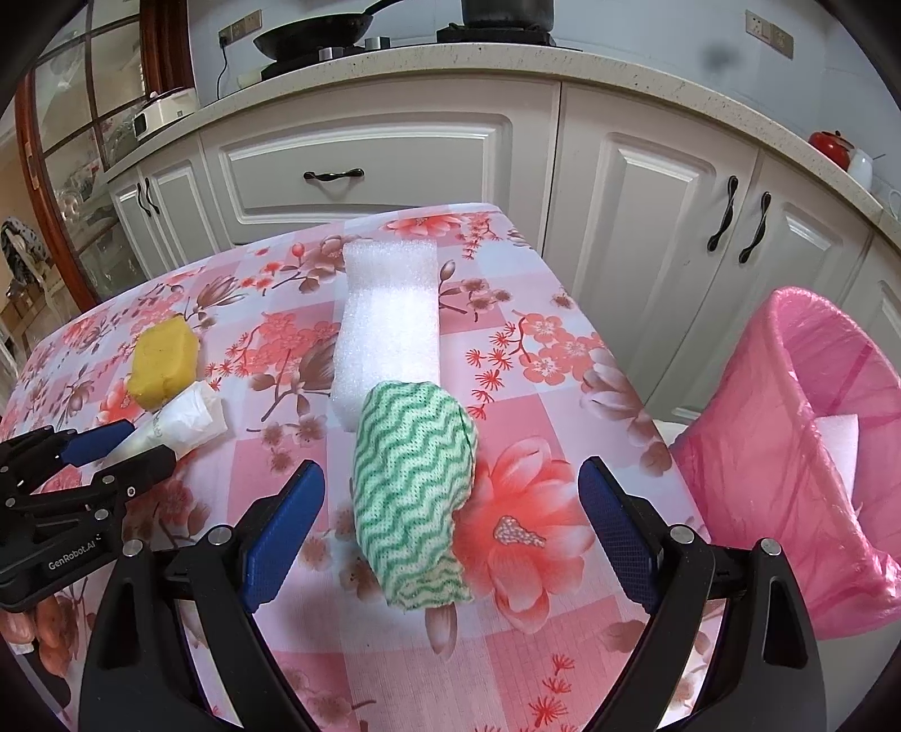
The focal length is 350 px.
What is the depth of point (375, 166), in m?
0.484
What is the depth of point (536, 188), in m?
0.444
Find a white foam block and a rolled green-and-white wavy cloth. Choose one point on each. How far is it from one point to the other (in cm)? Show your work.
White foam block: pixel (391, 321), depth ≈ 17.3 cm
Rolled green-and-white wavy cloth: pixel (414, 479), depth ≈ 11.0 cm
Gap across the image ≈ 6.4 cm
Depth gap = 17.3 − 11.0 = 6.3 cm
Straight-line distance = √(gap across the image² + depth gap²) = √(6.4² + 6.3²) = 9.0 cm
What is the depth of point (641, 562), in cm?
6.6
